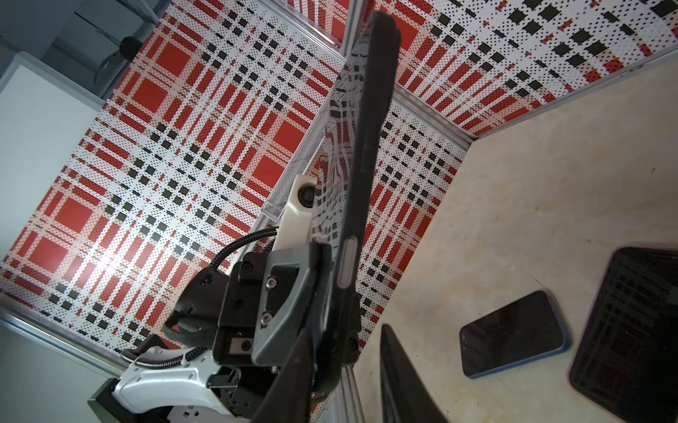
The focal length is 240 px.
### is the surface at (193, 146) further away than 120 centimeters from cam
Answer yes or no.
No

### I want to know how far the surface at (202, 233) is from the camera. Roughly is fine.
67 centimeters

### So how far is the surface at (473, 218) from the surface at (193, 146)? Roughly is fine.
75 centimeters

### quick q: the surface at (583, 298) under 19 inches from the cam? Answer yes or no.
Yes

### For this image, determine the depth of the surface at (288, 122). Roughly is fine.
71 centimeters

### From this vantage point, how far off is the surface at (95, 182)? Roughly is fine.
64 centimeters

